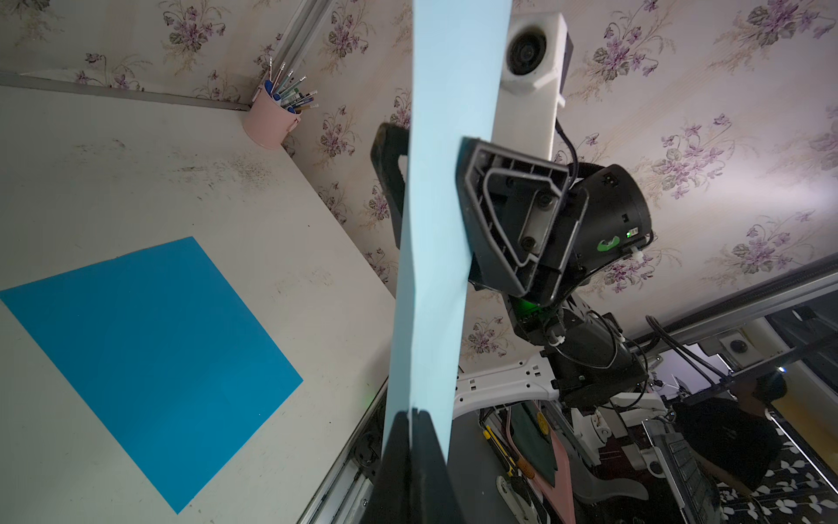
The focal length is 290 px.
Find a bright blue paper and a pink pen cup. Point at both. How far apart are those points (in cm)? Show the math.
Bright blue paper: pixel (144, 326), depth ≈ 39.2 cm
Pink pen cup: pixel (269, 124), depth ≈ 70.9 cm
Difference in the image plane ≈ 38.7 cm
Depth difference = 70.9 - 39.2 = 31.7 cm
Distance = sqrt(difference in the image plane^2 + depth difference^2) = sqrt(38.7^2 + 31.7^2) = 50.0 cm
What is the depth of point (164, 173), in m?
0.52
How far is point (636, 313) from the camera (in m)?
0.66
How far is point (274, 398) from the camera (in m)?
0.46
